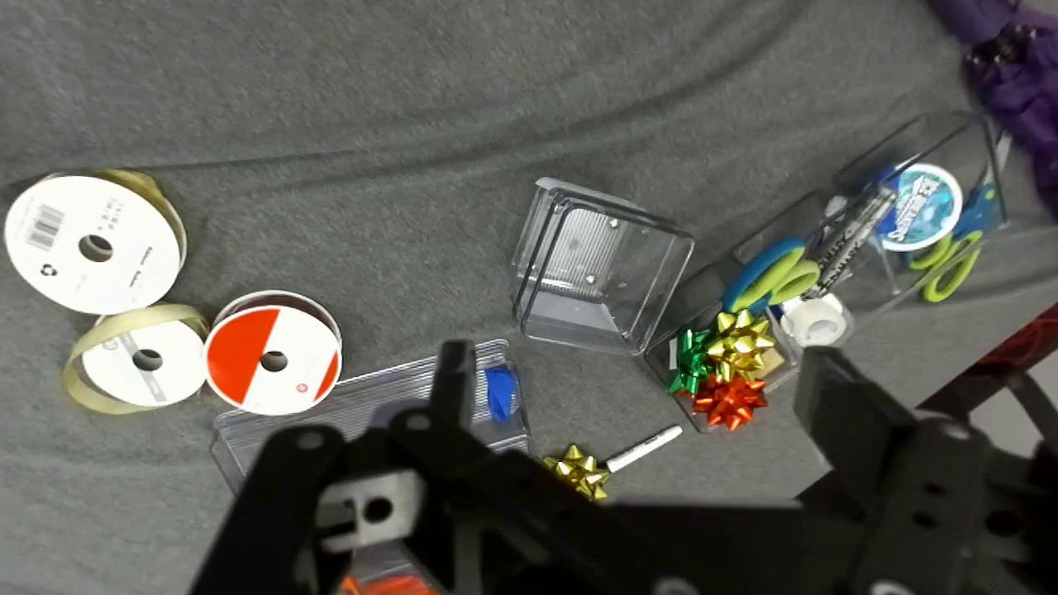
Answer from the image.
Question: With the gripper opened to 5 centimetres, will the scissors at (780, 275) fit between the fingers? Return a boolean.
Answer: false

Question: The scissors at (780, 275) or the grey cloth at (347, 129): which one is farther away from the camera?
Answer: the scissors

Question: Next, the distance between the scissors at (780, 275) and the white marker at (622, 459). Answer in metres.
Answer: about 0.266 metres

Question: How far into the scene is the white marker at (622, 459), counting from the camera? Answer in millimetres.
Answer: about 657 millimetres

